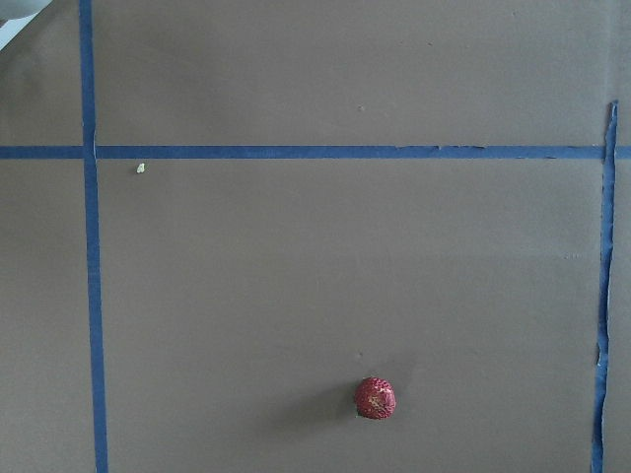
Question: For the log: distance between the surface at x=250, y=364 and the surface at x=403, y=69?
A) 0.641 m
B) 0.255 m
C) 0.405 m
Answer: B) 0.255 m

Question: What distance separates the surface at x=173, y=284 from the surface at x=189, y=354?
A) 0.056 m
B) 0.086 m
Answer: A) 0.056 m

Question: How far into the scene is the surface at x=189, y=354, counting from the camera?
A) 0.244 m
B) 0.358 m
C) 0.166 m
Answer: B) 0.358 m

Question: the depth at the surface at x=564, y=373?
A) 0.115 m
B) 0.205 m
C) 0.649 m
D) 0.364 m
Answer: D) 0.364 m

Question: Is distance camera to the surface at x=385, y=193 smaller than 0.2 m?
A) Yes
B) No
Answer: B) No

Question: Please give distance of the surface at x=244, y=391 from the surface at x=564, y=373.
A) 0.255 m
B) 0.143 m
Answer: A) 0.255 m

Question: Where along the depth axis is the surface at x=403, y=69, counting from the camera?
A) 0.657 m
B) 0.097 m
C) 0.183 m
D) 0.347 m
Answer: D) 0.347 m

